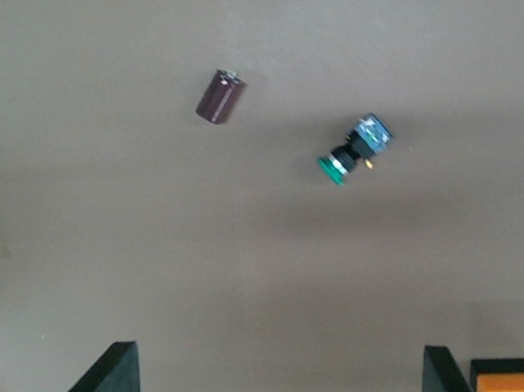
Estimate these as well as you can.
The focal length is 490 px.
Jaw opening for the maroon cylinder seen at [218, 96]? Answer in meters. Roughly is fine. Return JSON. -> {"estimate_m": 0.03}
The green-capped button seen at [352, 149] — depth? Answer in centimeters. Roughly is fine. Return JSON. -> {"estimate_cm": 51}
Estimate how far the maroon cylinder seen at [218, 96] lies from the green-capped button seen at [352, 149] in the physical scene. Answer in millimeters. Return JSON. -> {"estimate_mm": 148}
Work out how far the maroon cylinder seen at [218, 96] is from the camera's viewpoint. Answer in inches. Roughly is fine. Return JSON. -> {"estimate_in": 20}
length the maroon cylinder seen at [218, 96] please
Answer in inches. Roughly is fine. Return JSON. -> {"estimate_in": 2}
